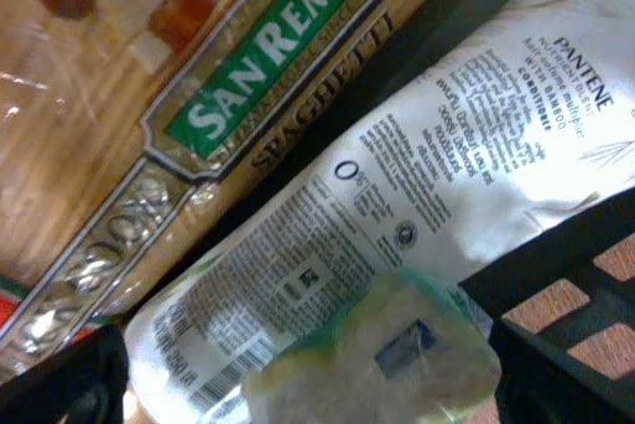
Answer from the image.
### Filling the blank in 'the spaghetti pack @ (160, 139) is to the ___ of the Pantene sachet @ (469, 151)', which word makes it false, left or right?
right

### If a text caption were centered exactly between the Pantene sachet @ (469, 151) and the spaghetti pack @ (160, 139), on which side of the caption would the spaghetti pack @ (160, 139) be: right or left?
left

